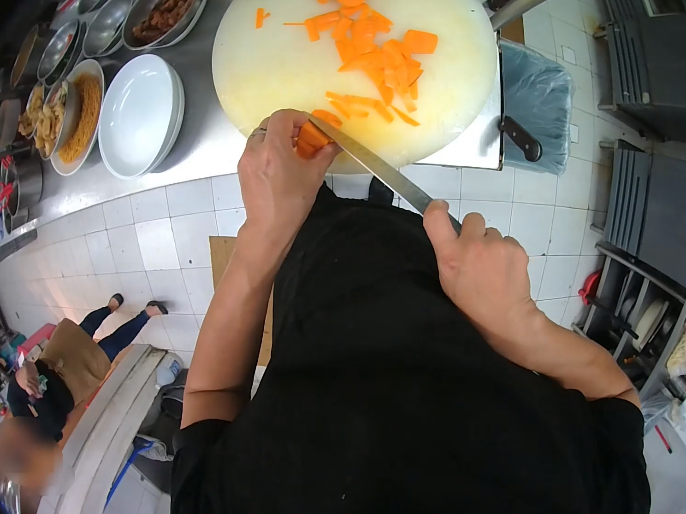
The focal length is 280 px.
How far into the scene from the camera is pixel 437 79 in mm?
280

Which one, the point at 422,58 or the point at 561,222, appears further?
the point at 561,222

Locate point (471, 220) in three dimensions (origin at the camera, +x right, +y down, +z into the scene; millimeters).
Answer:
(128, -38, 262)

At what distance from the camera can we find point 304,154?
0.319 metres

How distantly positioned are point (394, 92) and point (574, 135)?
1.440m

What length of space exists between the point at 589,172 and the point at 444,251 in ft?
5.259

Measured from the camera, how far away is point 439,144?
1.027 ft

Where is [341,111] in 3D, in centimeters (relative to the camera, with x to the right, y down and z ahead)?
(-0.5, -17.2, 30.4)

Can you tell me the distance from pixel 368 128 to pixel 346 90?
0.056 metres

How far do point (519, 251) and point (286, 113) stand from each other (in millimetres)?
253

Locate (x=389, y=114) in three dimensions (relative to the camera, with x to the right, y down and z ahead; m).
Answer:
(0.052, -0.170, 0.303)

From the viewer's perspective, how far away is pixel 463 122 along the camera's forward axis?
29.8 cm

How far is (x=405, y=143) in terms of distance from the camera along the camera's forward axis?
12.43 inches

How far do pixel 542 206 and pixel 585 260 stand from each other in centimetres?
49.5

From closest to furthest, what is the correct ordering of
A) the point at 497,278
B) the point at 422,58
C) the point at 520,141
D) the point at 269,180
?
1. the point at 497,278
2. the point at 269,180
3. the point at 422,58
4. the point at 520,141

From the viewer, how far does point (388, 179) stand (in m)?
0.284

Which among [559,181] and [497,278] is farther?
[559,181]

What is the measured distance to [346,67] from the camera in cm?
28.7

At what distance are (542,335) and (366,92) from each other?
0.324 metres

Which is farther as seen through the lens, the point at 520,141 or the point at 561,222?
the point at 561,222

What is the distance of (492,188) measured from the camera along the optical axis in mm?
1179

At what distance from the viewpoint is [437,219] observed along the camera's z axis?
9.84 inches

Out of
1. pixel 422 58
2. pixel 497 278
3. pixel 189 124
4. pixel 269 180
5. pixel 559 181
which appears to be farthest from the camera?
pixel 559 181
